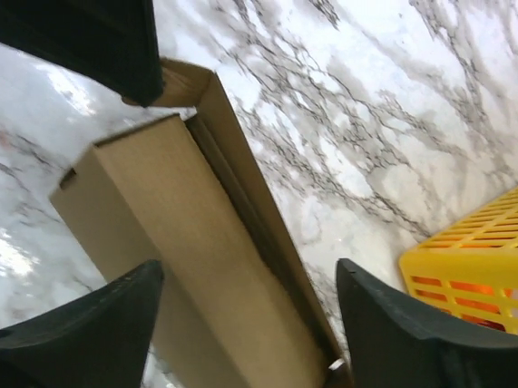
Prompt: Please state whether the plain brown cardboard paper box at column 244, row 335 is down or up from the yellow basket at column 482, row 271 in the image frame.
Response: down

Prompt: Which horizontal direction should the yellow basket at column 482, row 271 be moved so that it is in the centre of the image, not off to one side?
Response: left

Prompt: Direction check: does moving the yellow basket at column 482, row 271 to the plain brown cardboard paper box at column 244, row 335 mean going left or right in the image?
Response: left

